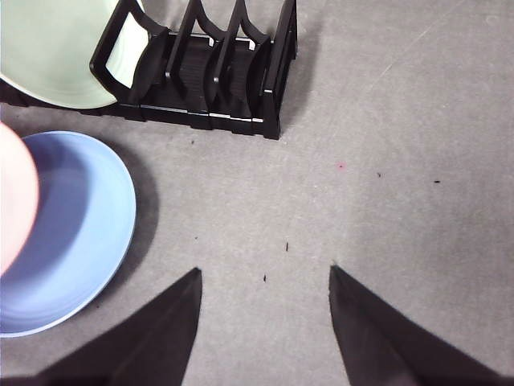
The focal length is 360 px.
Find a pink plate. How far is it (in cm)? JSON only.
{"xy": [18, 173], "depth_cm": 33.8}
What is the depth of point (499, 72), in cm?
38.5
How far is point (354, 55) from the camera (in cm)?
41.1
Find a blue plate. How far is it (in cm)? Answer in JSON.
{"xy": [74, 251], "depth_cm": 34.2}
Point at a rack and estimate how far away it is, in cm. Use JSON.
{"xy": [220, 80], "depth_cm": 32.7}
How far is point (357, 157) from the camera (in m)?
0.364
